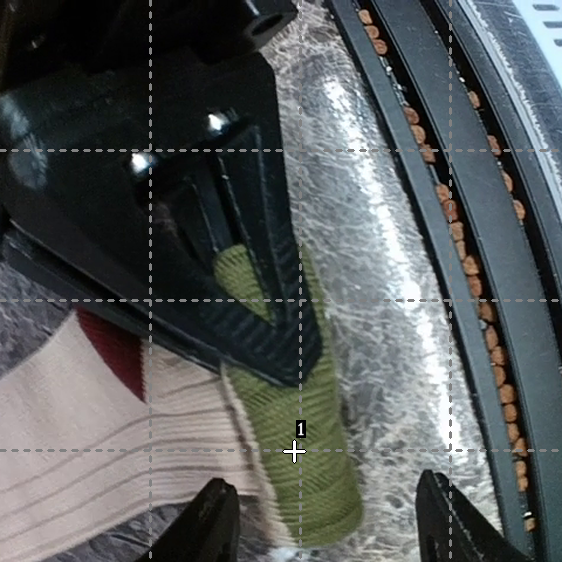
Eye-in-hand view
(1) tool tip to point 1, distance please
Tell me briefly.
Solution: Point 1 sits 1.6 centimetres from the gripper's fingertips.
